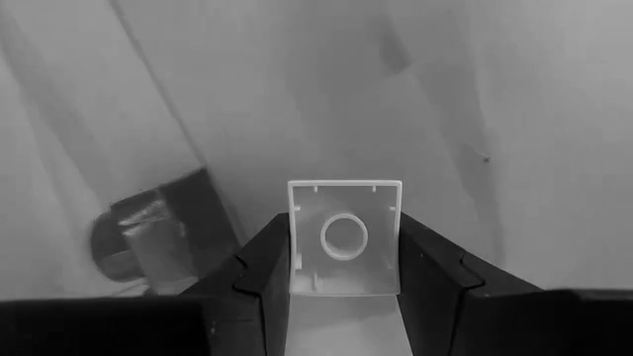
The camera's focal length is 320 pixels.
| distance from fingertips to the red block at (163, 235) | 6 cm. |
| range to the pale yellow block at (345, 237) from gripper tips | 1 cm. |
